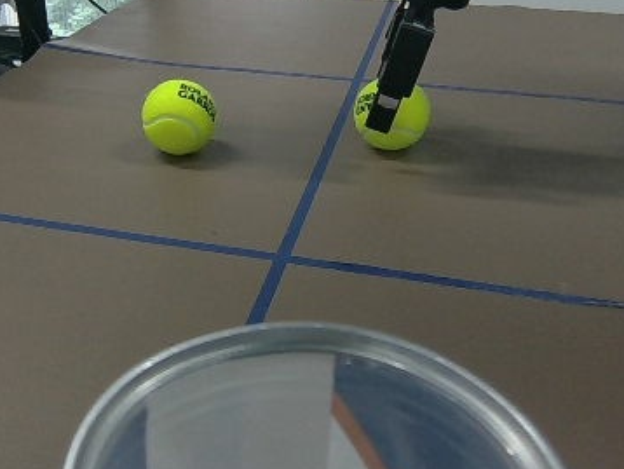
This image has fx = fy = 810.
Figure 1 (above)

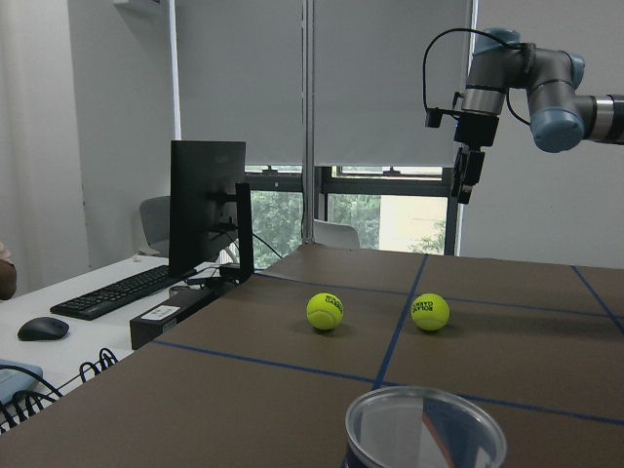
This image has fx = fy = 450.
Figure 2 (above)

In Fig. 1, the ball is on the left.
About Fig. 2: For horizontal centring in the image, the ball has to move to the left.
